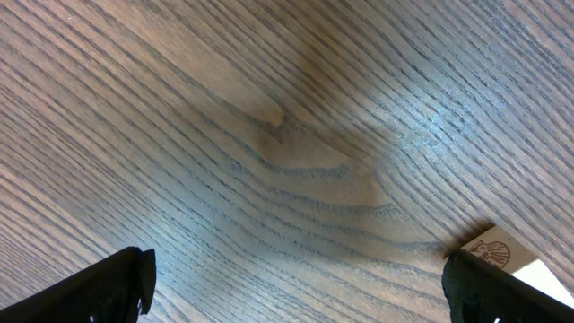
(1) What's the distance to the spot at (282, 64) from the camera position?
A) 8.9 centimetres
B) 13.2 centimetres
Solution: B) 13.2 centimetres
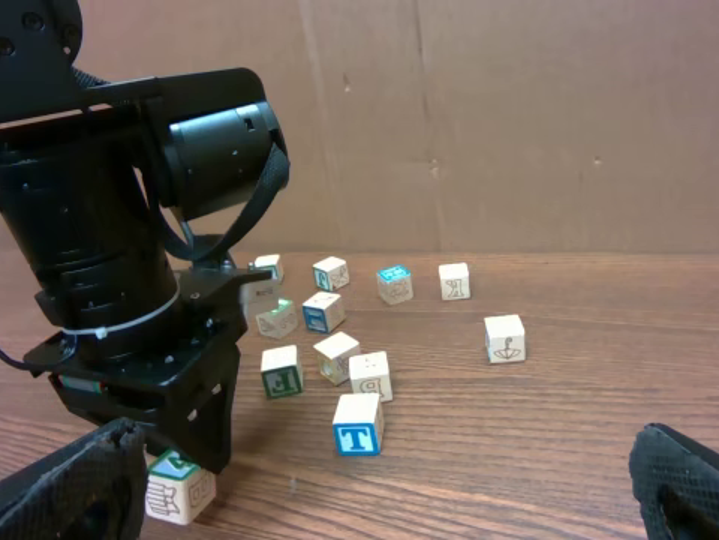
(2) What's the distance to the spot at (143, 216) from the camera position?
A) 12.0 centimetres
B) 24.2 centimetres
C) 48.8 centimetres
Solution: B) 24.2 centimetres
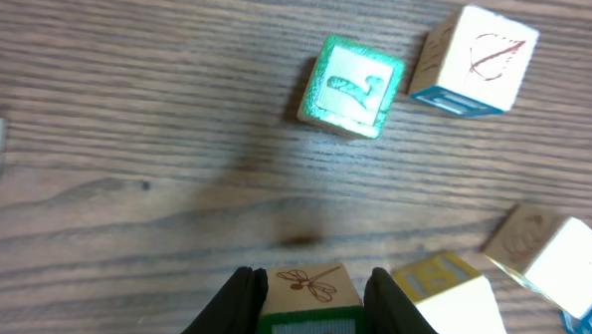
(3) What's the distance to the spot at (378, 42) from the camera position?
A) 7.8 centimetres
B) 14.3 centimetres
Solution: B) 14.3 centimetres
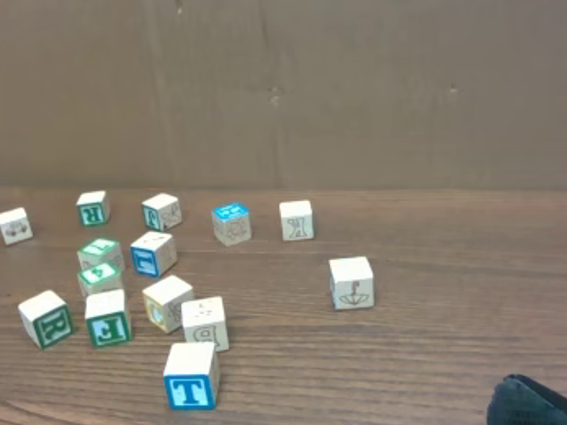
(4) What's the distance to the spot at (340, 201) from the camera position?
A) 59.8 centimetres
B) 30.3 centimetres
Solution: A) 59.8 centimetres
